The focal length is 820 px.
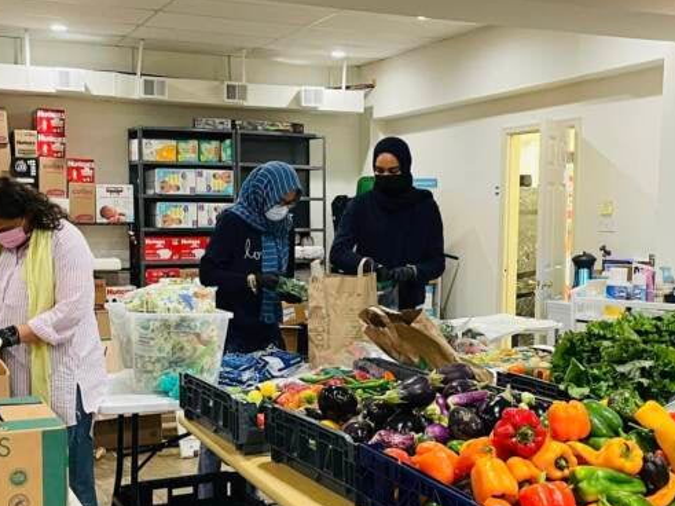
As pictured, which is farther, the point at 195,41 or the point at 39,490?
the point at 195,41

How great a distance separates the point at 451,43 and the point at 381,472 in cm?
562

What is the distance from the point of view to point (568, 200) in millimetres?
5788

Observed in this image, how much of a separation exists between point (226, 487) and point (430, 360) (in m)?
1.27

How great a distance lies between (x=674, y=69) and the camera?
15.9ft

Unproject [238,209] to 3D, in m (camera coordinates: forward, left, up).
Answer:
(3.60, 0.43, 0.19)

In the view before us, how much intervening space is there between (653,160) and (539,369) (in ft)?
10.1

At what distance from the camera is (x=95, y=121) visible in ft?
23.7

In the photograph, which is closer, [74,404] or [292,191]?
[74,404]

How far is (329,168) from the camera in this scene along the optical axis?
821cm

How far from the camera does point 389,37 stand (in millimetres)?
6688

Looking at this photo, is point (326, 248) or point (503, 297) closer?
point (503, 297)

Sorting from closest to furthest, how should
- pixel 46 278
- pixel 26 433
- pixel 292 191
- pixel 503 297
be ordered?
pixel 26 433 < pixel 46 278 < pixel 292 191 < pixel 503 297

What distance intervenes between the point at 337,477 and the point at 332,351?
4.24ft

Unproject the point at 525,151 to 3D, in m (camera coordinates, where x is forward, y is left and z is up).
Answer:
(6.62, -1.51, 0.81)

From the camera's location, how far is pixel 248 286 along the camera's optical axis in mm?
3477

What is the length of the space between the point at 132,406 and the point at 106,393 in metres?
0.26

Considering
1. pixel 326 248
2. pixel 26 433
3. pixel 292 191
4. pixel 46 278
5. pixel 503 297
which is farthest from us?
pixel 326 248

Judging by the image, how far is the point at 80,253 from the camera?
110 inches

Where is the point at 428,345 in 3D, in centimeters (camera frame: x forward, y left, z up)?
(242, -27, -27)

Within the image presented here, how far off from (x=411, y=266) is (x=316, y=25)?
3.04 metres

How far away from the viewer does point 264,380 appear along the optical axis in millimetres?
2767

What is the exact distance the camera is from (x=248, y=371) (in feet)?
9.29
